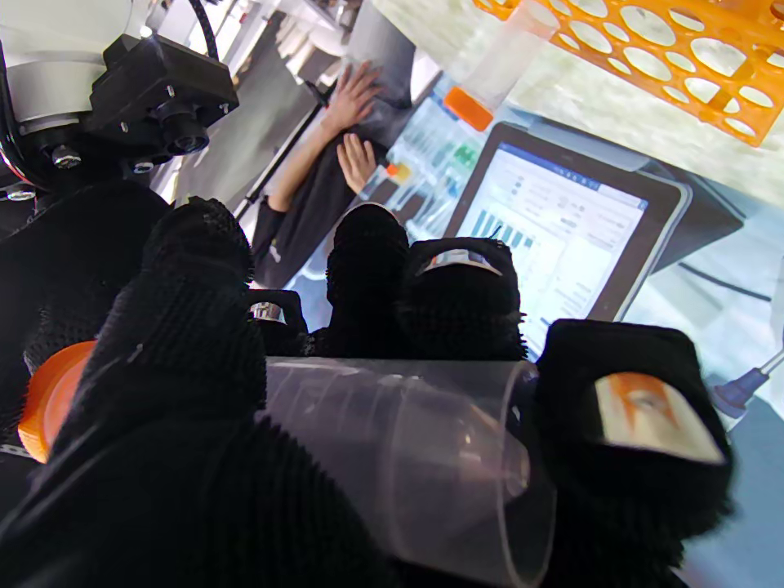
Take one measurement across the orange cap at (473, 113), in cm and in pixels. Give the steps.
Physical size ≈ 3.3 cm
Edges: (448, 93), (488, 125)
Apparent size = √((488 - 448)² + (125 - 93)²) = 51 px
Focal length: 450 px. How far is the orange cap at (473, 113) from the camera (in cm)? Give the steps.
Distance = focal length × physical size / apparent size = 450 × 3.3 / 51 = 29.1 cm
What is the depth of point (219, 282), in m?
0.09
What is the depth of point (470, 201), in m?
0.90
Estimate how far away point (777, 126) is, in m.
0.30
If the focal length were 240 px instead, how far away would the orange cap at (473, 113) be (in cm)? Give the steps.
Distance = focal length × physical size / apparent size = 240 × 3.3 / 51 = 15.5 cm
